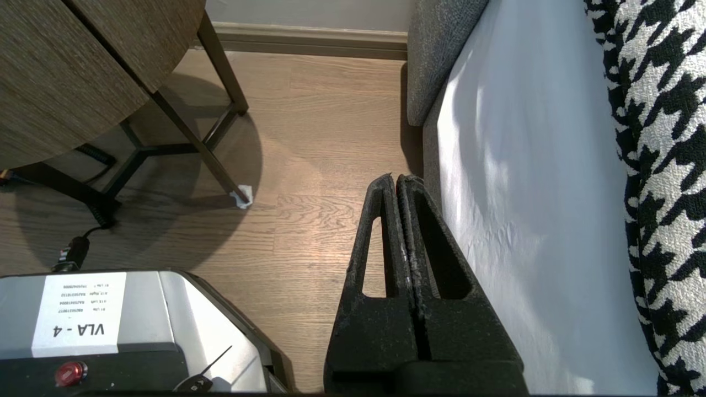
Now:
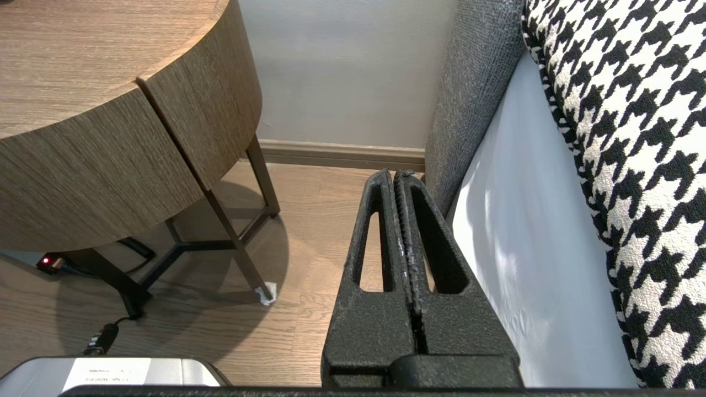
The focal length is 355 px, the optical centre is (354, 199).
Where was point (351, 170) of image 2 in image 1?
[324, 59]
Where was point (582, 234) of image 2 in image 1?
[597, 147]
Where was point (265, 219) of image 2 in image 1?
[232, 118]
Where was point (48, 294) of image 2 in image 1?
[5, 205]
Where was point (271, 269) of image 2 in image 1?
[244, 172]
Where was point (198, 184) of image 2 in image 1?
[138, 86]
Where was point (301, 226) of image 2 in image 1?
[273, 125]
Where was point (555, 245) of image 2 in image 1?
[557, 156]
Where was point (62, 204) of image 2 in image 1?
out of view
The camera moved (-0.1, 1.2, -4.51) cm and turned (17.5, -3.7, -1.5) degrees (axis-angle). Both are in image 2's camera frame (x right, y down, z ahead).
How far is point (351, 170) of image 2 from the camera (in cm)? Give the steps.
In image 1: (324, 59)
Lens distortion: small
With the camera's turn undone = (324, 59) rotated by (-17.5, 3.7, 1.5) degrees = (350, 174)
Disparity in y = 174 - 170 = 4 px, too small to triangulate
Depth by eye ~ 113.3 cm
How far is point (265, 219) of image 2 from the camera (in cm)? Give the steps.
In image 1: (232, 118)
Lens distortion: small
With the camera's turn undone = (232, 118) rotated by (-17.5, 3.7, 1.5) degrees = (260, 226)
Disparity in y = 226 - 219 = 7 px, too small to triangulate
Depth by eye ~ 97.4 cm
